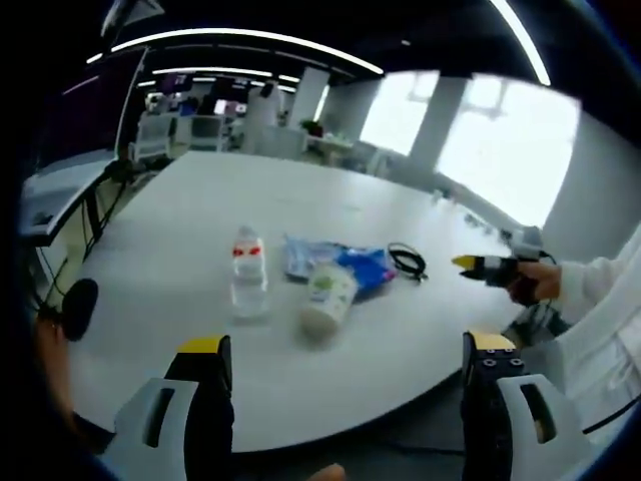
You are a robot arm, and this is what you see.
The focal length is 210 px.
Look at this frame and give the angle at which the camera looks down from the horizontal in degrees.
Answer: 30
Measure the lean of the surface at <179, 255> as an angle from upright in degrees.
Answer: 90
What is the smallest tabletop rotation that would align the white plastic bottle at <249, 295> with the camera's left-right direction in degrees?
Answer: 75
